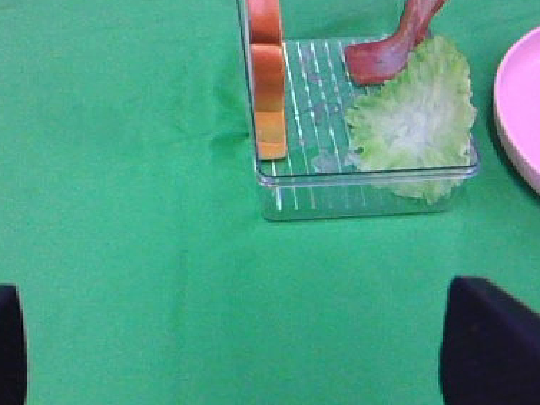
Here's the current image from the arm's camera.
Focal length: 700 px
I need the approach-axis distance from the fingertips to the lettuce.
A. 24 centimeters
B. 36 centimeters
Answer: B
State whether the lettuce appears left or right of the gripper.
A. right
B. left
Answer: A
